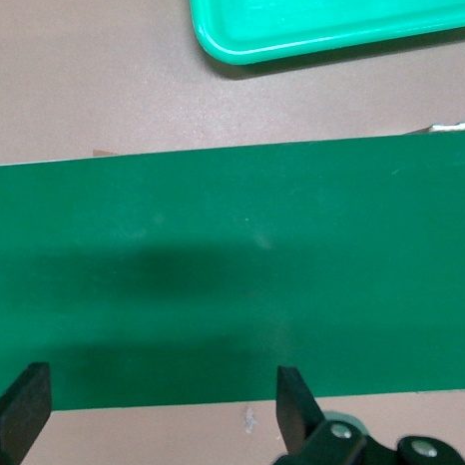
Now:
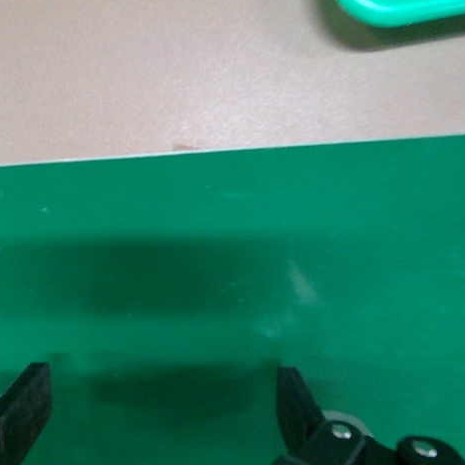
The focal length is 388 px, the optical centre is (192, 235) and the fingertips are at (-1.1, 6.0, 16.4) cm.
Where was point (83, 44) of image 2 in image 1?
[23, 74]
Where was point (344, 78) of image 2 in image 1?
[219, 99]
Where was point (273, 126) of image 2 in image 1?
[168, 135]
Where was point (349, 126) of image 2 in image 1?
[224, 135]
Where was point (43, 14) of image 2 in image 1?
out of view
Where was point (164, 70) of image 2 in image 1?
[84, 94]
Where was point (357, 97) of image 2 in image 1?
[230, 114]
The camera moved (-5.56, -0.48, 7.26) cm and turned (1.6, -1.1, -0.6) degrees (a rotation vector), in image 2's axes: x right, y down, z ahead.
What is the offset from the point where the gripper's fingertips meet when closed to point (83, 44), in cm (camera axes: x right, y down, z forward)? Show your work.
In image 1: (23, 74)
Lens distortion: small
Corrected for the turn = (23, 74) rotated by (-1.6, 1.1, 0.6) degrees = (35, 86)
Parallax in x = 35 - 83 = -48 px
Pixels from centre = 35 - 192 = -157 px
Depth = (focal length * move right - pixels from centre * move ahead) / parallax = (388 * (-5.56) - (-157) * 7.26) / (-48) = (-2157.28 - (-1139.82)) / (-48) = -1017.46 / (-48) = 21.2 cm
Right of the camera = (x - centre x) * depth / focal length = (83 - 192) * 21.2 / 388 = -6.0 cm
Down from the camera = (y - centre y) * depth / focal length = (44 - 235) * 21.2 / 388 = -10.4 cm
Offset = (right, down, depth) - fingertips = (-6.0, -10.4, 21.2) - (-1.1, 6.0, 16.4) = (-4.9, -16.4, 4.8) cm
Between the fingers? no
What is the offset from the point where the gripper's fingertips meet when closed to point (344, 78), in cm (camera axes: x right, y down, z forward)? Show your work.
In image 1: (219, 99)
Lens distortion: small
Corrected for the turn = (219, 99) rotated by (-1.6, 1.1, 0.6) degrees = (228, 111)
Parallax in x = 228 - 344 = -116 px
Pixels from centre = 228 - 192 = 36 px
Depth = (focal length * move right - pixels from centre * move ahead) / parallax = (388 * (-5.56) - 36 * 7.26) / (-116) = (-2157.28 - 261.36) / (-116) = -2418.64 / (-116) = 20.9 cm
Right of the camera = (x - centre x) * depth / focal length = (344 - 192) * 20.9 / 388 = 8.2 cm
Down from the camera = (y - centre y) * depth / focal length = (78 - 235) * 20.9 / 388 = -8.5 cm
Offset = (right, down, depth) - fingertips = (8.2, -8.5, 20.9) - (-1.1, 6.0, 16.4) = (9.3, -14.5, 4.5) cm
Between the fingers? no
